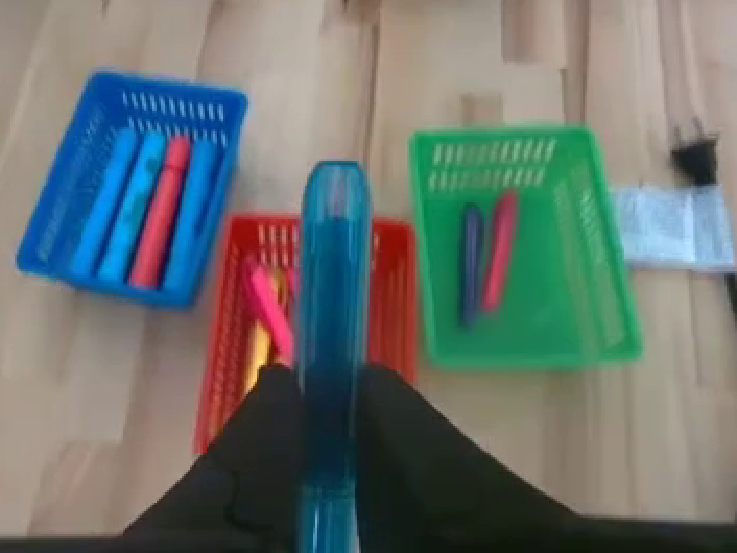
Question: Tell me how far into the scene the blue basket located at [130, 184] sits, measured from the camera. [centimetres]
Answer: around 45.3 cm

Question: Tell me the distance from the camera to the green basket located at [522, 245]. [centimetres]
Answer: around 47.0 cm

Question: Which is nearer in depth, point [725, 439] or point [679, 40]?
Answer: point [725, 439]

